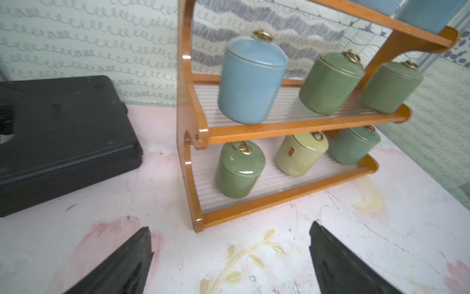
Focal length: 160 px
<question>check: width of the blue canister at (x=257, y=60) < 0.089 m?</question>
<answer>yes</answer>
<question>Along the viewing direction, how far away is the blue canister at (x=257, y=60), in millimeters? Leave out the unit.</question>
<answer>163</answer>
